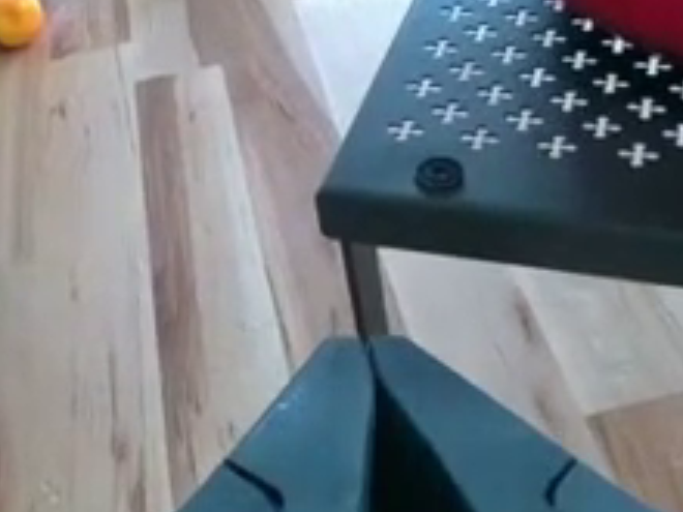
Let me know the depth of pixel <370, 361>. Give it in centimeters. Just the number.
9.9
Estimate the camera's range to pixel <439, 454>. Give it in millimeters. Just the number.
78
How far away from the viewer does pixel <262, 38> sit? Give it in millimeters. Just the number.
508
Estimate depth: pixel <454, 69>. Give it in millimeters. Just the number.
233
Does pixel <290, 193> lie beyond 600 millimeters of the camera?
nope
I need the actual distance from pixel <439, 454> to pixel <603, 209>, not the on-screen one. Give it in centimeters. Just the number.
12.6
